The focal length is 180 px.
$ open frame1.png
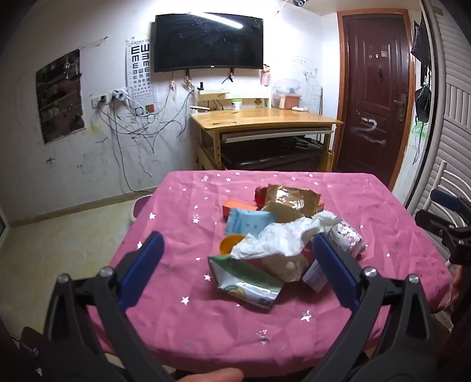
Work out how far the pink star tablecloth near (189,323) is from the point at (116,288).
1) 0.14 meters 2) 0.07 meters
1) 0.14 meters
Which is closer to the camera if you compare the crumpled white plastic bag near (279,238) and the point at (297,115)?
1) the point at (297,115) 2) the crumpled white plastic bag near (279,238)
2) the crumpled white plastic bag near (279,238)
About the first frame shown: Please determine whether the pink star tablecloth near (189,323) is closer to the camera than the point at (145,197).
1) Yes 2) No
1) Yes
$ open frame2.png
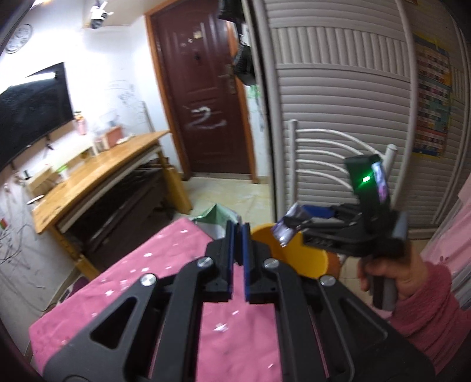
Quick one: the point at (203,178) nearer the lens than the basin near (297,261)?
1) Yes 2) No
2) No
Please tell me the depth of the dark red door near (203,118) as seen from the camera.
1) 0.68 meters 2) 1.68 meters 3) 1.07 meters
2) 1.68 meters
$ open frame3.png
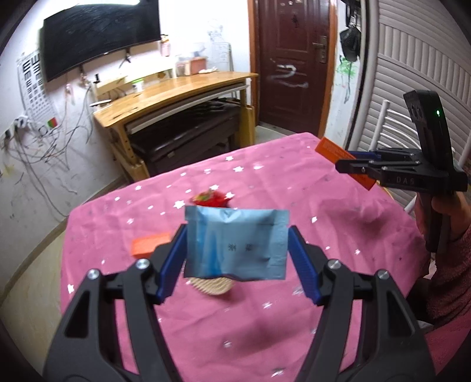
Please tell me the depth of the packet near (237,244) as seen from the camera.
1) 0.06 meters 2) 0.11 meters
2) 0.11 meters
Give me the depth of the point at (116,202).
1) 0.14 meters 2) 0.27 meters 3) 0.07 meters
2) 0.27 meters
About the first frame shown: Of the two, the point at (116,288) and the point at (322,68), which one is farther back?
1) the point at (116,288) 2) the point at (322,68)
2) the point at (322,68)
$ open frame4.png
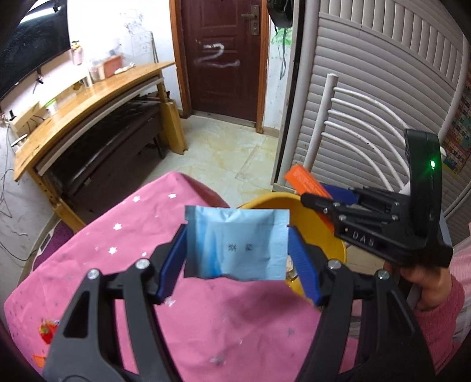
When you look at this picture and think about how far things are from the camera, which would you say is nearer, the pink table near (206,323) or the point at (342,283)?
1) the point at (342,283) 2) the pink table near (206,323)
1) the point at (342,283)
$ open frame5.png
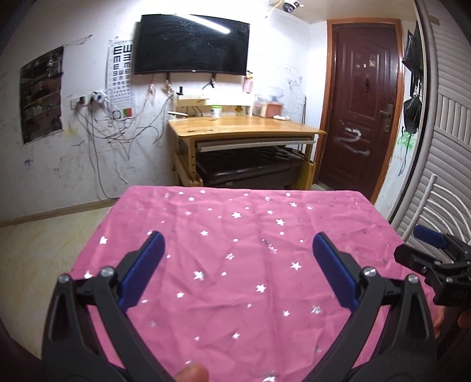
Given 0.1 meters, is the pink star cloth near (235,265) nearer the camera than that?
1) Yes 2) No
2) No
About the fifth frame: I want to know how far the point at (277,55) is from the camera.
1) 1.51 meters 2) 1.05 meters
1) 1.51 meters
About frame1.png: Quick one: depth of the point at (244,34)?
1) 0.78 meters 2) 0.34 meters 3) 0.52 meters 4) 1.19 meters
4) 1.19 meters
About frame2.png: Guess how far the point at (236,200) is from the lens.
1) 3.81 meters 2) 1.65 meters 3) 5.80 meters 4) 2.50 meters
2) 1.65 meters
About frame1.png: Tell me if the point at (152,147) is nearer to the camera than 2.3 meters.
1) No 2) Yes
2) Yes
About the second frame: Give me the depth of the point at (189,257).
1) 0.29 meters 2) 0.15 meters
1) 0.29 meters
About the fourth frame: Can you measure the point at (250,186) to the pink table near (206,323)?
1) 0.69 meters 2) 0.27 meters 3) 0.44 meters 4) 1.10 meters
4) 1.10 meters
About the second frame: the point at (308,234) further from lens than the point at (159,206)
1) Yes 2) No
2) No
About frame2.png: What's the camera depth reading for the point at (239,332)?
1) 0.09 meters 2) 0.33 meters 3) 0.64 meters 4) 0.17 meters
4) 0.17 meters
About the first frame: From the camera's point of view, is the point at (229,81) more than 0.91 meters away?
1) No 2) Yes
2) Yes
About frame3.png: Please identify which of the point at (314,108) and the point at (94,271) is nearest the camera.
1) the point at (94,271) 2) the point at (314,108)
1) the point at (94,271)
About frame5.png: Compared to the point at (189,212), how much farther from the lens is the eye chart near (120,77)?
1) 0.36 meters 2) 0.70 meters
2) 0.70 meters
